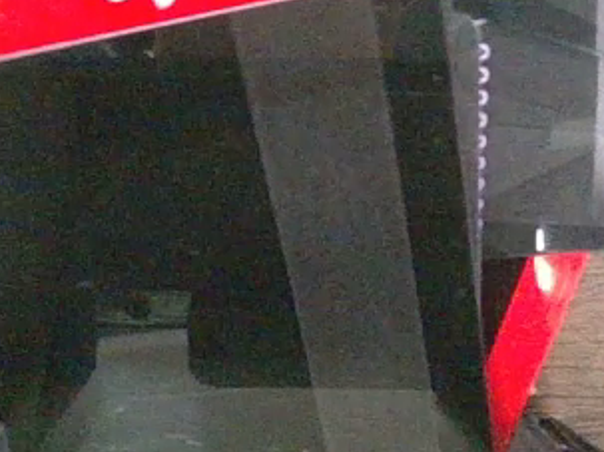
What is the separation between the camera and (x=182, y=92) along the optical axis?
0.233 feet

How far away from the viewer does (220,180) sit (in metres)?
0.07

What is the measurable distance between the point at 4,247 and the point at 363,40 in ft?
0.14

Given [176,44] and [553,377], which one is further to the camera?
[553,377]

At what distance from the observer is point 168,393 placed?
8.6cm

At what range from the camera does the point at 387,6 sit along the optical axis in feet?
0.23

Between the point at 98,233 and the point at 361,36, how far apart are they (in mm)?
32

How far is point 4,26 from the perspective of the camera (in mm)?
69

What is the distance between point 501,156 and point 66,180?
0.04 m

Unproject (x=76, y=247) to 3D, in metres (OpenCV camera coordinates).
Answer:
(-0.023, 0.002, 0.078)

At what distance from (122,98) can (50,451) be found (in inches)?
1.70

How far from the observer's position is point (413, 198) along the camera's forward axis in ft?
0.25

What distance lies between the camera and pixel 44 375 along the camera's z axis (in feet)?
0.28

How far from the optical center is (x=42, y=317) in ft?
0.27

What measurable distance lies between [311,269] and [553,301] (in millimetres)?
27

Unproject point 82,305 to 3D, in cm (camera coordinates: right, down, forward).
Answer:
(-2.3, 0.8, 8.1)

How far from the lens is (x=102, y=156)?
0.241 ft

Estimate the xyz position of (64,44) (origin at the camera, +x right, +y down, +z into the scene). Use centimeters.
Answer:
(-2.2, -1.7, 6.9)
